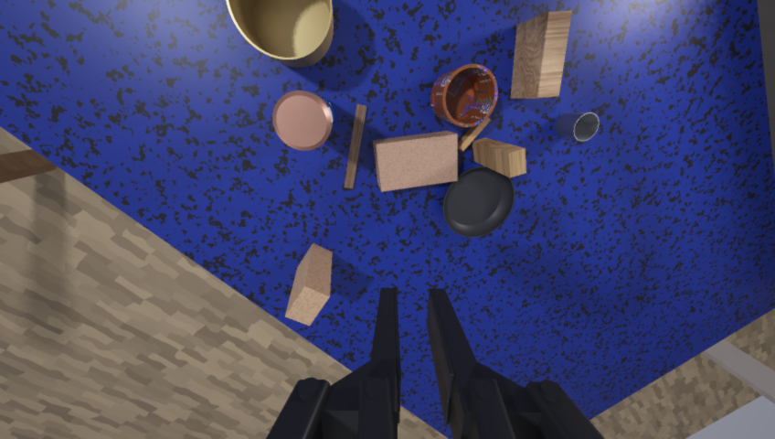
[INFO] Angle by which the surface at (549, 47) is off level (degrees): 1
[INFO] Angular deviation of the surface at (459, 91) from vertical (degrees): 90
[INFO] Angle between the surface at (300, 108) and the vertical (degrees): 90
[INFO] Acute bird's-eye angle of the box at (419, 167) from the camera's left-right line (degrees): 6
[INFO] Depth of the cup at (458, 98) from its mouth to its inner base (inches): 2
